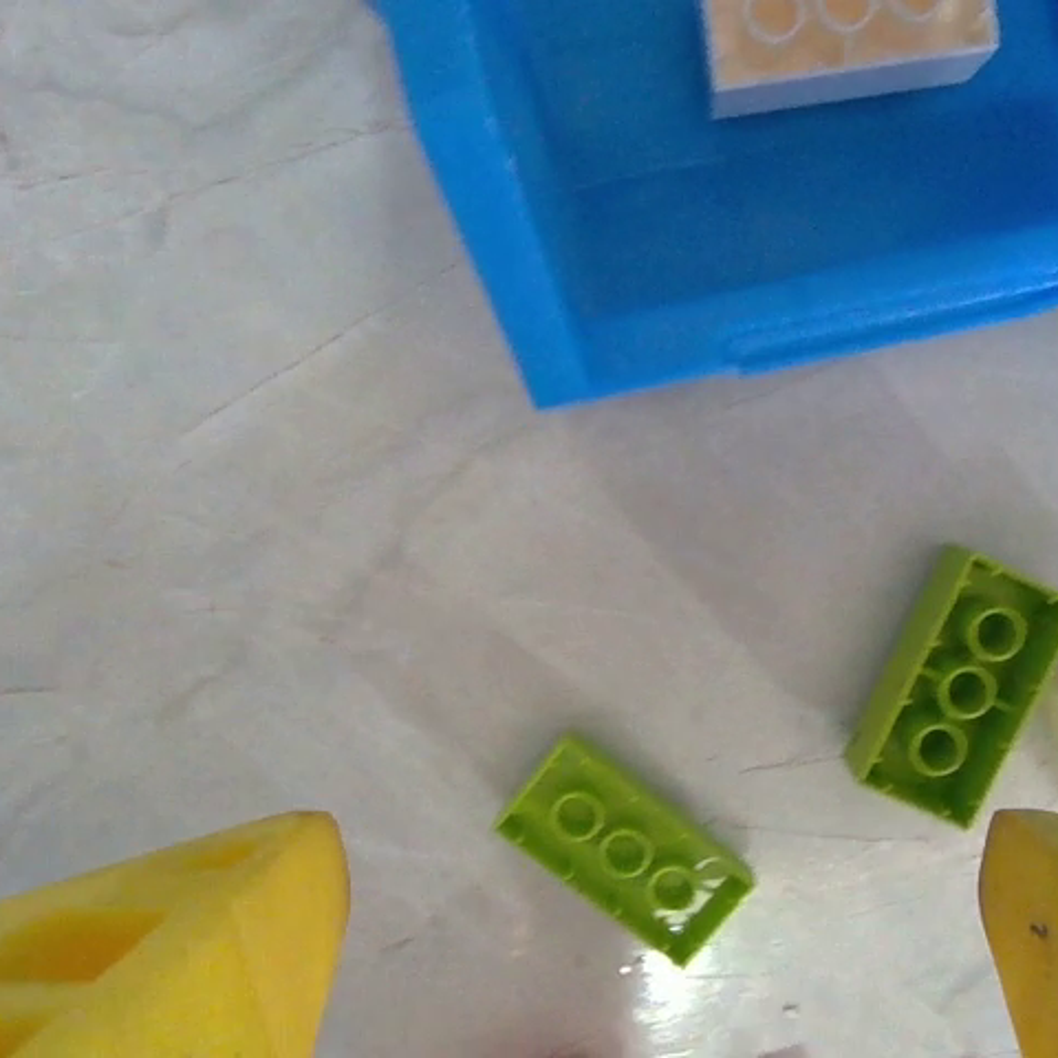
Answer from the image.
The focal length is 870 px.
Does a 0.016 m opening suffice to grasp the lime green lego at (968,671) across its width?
nope
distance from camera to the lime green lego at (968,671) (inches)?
It's roughly 8.3 in from the lens.
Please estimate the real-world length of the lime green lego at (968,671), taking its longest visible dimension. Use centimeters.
Around 6.3 cm, longest side.
